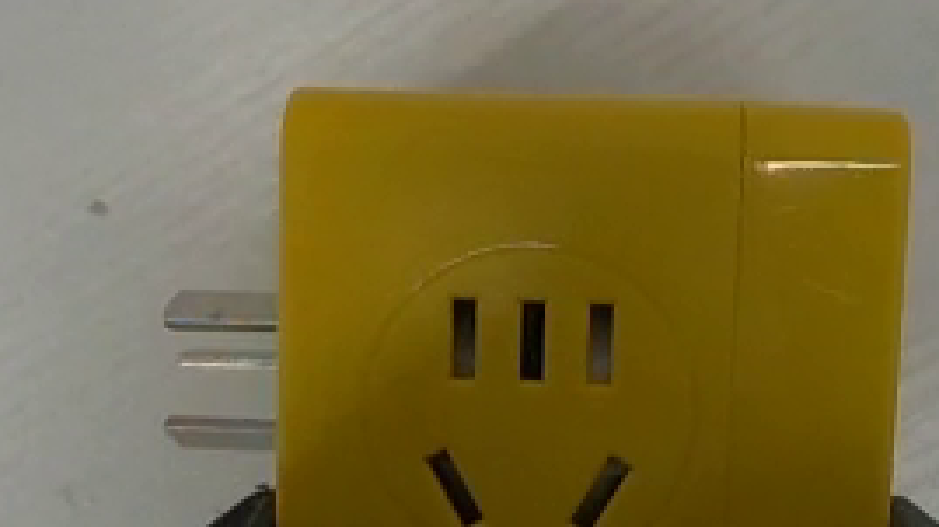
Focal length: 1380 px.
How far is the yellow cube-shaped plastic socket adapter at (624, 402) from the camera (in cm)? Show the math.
Real size ~ 5.5 cm
Opposite edges: (279, 390), (893, 412)
Size in pixels = sqrt((893 - 279)**2 + (412 - 390)**2) = 614 px
Depth = focal length * real size / size in pixels = 1380 * 5.5 / 614 = 12.4 cm
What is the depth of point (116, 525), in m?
0.192
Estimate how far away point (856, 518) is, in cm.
12.4
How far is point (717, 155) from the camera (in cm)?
12.0
